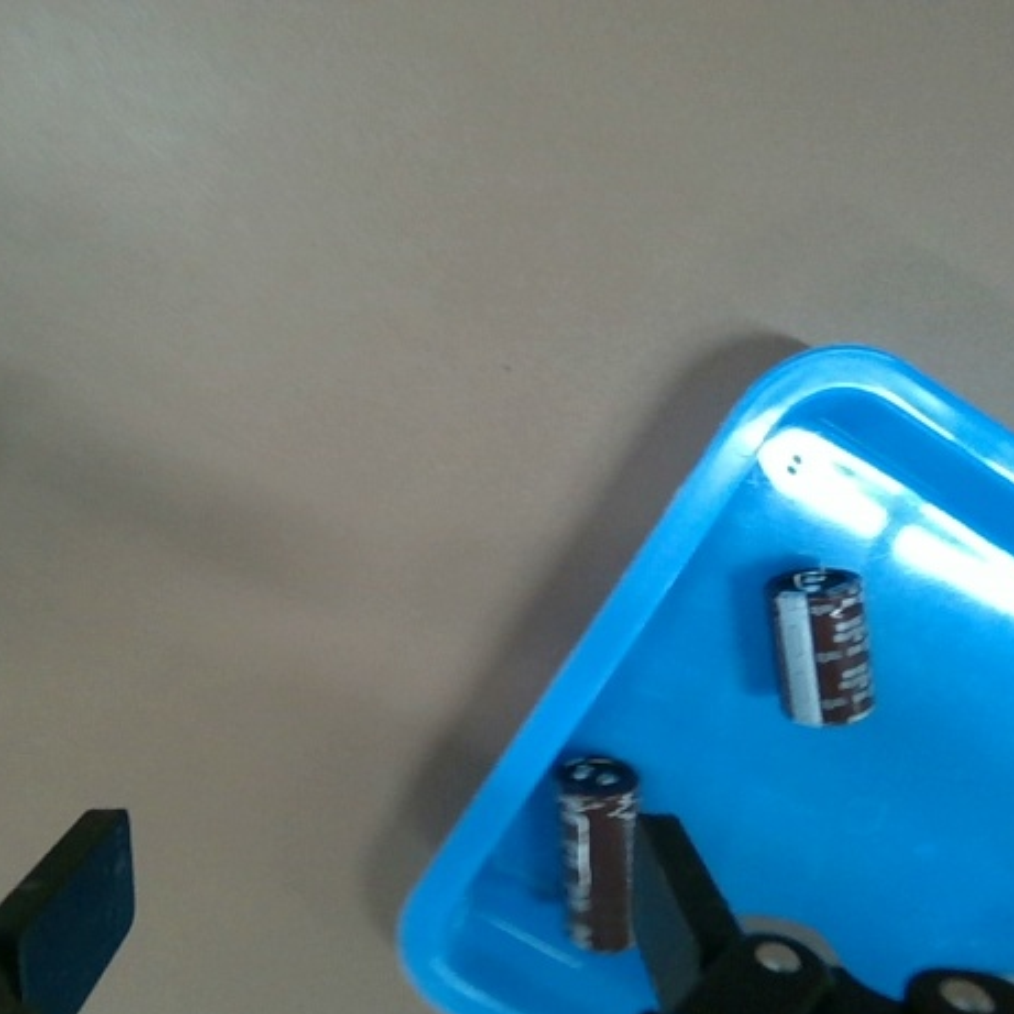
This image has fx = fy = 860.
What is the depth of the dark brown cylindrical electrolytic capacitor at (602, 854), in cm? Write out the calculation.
True span ≈ 6.7 cm
Endpoints: (595, 756), (610, 951)
Span in pixels = sqrt((610 - 595)^2 + (951 - 756)^2) = 196 px
Distance from the camera = focal length * true span / span in pixels = 860 * 6.7 / 196 = 29.4 cm
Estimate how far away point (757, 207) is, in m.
0.273
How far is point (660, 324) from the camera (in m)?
0.281
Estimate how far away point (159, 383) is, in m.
0.284
